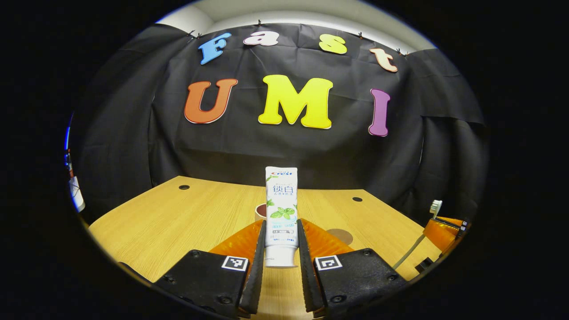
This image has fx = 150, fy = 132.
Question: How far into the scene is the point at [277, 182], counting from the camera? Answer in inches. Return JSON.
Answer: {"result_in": 5.6}

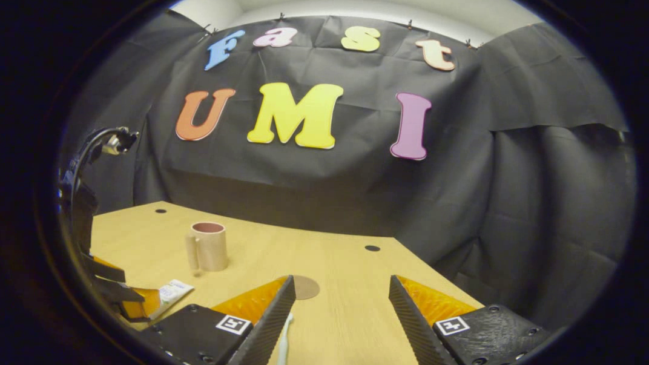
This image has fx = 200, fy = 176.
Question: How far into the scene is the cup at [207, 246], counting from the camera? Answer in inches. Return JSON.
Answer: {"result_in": 11.2}

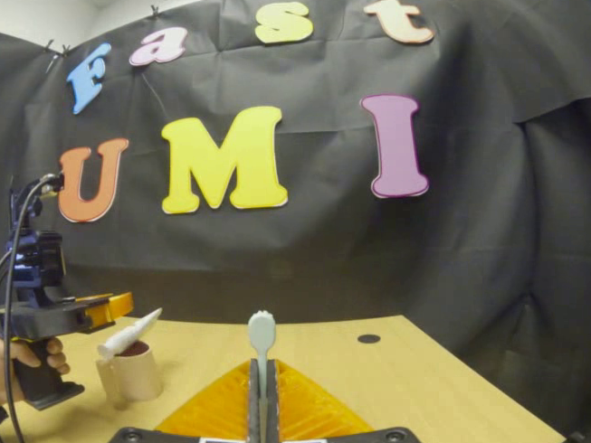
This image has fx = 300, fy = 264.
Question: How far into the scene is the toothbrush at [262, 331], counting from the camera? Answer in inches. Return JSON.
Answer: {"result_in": 5.4}

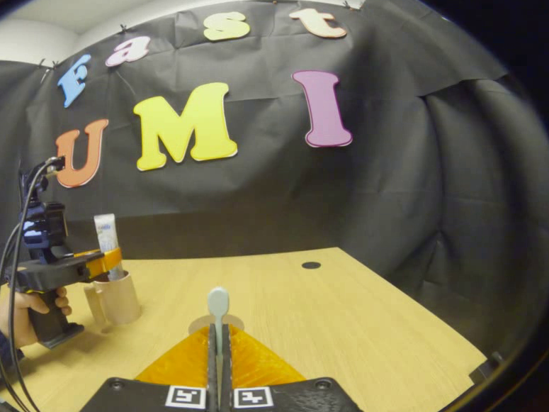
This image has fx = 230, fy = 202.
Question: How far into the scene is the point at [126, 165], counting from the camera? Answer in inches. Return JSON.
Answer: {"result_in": 25.6}

